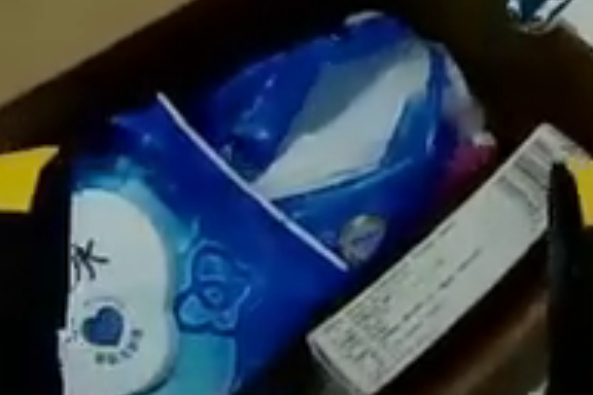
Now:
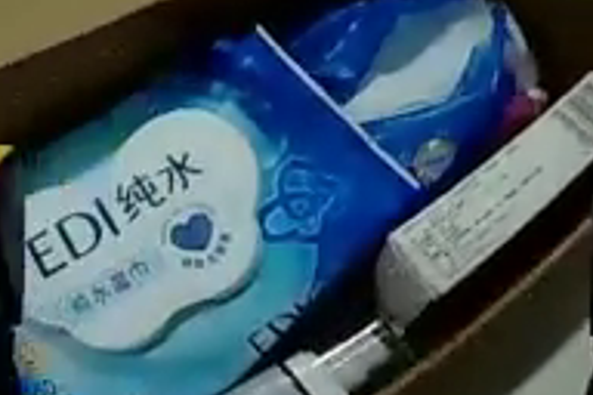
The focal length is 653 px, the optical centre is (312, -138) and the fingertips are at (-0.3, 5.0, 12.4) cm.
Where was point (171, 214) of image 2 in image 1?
[80, 307]
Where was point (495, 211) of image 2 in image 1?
[427, 303]
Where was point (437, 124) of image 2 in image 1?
[364, 198]
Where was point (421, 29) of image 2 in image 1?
[348, 79]
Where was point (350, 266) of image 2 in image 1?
[271, 361]
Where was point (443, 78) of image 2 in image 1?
[372, 140]
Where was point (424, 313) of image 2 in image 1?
out of view
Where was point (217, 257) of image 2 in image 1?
[130, 353]
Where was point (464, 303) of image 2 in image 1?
out of view
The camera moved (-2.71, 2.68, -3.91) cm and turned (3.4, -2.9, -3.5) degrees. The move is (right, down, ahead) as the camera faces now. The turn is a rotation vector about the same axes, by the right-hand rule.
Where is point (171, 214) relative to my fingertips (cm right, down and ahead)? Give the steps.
Same point in image 1: (80, 307)
Lens distortion: too large to triangulate
Estimated depth ≈ 20.2 cm
Right of the camera ≈ -5.0 cm
Down from the camera ≈ 12.4 cm
From the fingertips = (right, down, depth) - fingertips = (-5.0, 12.4, 20.2) - (-0.3, 5.0, 12.4) = (-4.7, 7.4, 7.8) cm
Would the fingertips close on that exact spot? no
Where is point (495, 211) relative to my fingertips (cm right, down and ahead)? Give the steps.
Same point in image 1: (427, 303)
Lens distortion: too large to triangulate
Estimated depth ≈ 19.1 cm
Right of the camera ≈ 6.2 cm
Down from the camera ≈ 11.7 cm
From the fingertips = (right, down, depth) - fingertips = (6.2, 11.7, 19.1) - (-0.3, 5.0, 12.4) = (6.5, 6.7, 6.7) cm
Would the fingertips close on that exact spot? no
